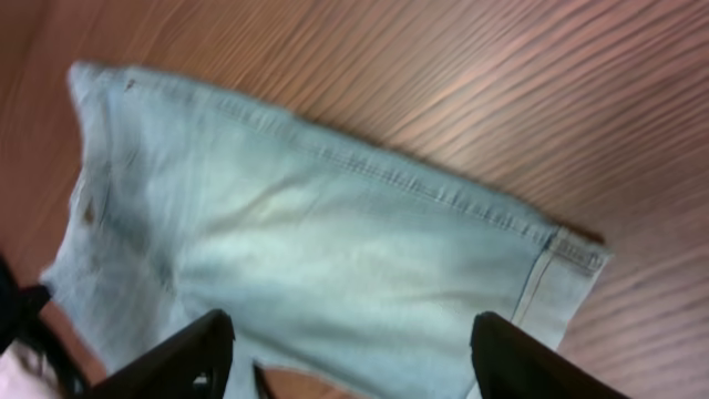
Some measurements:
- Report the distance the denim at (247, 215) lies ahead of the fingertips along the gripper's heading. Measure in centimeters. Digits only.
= 23.9
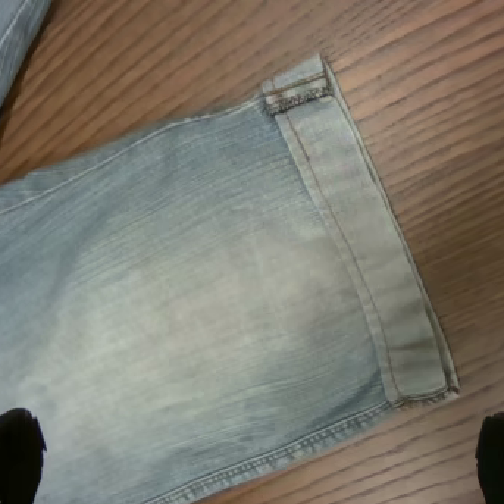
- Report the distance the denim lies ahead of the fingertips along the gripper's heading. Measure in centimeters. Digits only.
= 19.0
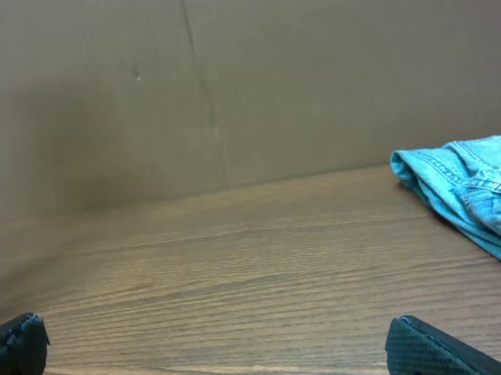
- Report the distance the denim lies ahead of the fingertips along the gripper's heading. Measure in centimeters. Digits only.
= 24.4
